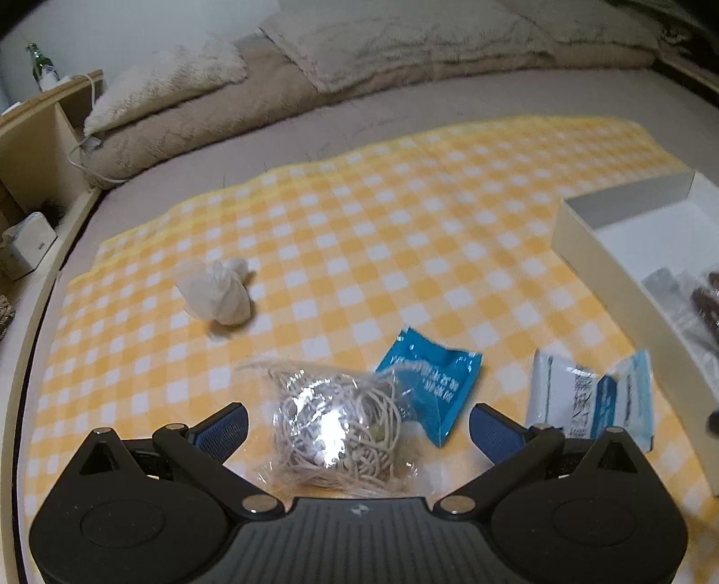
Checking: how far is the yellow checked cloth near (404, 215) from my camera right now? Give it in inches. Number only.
12.9
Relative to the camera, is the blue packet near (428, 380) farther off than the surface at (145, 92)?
No.
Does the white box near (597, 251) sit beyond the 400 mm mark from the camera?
No.
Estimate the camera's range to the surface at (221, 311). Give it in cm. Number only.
25.2
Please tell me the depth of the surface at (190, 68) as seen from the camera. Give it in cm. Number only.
47.9
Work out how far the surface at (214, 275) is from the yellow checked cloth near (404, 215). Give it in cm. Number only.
19.4
